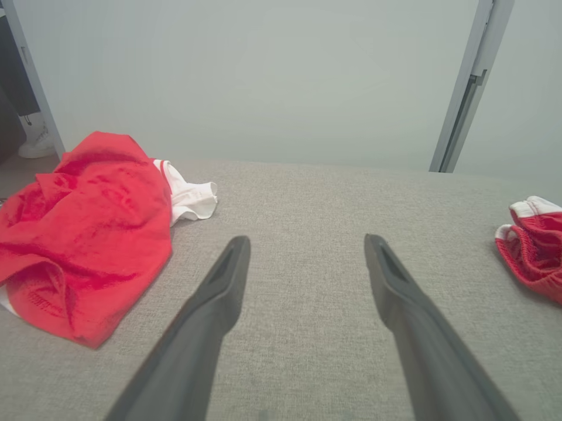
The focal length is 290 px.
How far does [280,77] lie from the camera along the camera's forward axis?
0.647 meters

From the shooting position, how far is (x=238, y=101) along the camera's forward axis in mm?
682

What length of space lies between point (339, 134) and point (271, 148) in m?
0.170

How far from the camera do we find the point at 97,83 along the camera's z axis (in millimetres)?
689

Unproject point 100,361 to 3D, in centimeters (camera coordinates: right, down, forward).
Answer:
(-11.6, 9.7, 18.9)

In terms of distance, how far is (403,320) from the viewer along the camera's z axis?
0.069 m

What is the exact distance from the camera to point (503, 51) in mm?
574

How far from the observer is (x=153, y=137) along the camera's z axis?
745mm

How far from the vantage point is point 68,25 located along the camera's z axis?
0.631m

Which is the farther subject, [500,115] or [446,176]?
[500,115]

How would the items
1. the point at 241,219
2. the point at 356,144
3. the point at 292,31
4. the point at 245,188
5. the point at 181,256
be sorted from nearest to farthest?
the point at 181,256
the point at 241,219
the point at 245,188
the point at 292,31
the point at 356,144

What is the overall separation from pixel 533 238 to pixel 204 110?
0.672 meters

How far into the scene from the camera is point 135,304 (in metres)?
0.222

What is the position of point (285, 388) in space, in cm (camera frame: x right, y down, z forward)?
(0.3, 10.9, 16.9)

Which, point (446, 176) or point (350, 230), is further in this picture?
point (446, 176)

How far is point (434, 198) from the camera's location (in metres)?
0.351

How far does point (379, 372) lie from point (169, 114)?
711mm

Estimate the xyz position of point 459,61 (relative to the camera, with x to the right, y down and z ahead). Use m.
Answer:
(0.389, -0.328, 0.594)

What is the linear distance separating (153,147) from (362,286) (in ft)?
2.267

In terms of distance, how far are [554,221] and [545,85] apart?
23.85 inches

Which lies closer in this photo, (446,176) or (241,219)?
(241,219)

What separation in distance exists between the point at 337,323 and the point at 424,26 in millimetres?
645

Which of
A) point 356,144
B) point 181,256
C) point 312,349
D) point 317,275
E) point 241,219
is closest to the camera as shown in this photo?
point 312,349
